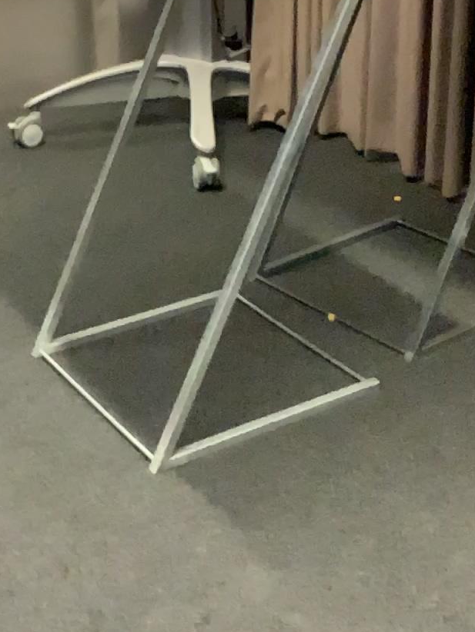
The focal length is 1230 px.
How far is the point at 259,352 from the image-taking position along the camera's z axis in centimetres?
297

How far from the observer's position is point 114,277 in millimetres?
3291

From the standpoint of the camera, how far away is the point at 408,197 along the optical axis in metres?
3.79

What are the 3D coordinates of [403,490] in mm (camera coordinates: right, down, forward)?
(328, 346, 2479)

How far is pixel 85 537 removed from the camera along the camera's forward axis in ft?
7.75

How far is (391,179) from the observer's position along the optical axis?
3910mm

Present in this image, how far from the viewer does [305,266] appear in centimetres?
336

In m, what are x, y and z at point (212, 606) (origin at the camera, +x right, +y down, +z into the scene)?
(-0.04, 0.51, 2.18)

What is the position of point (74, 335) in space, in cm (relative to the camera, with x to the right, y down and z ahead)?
(-40, 5, 301)

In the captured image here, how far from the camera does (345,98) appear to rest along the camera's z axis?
13.3 feet

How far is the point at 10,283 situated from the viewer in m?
3.30

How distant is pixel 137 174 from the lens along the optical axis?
4.00 meters
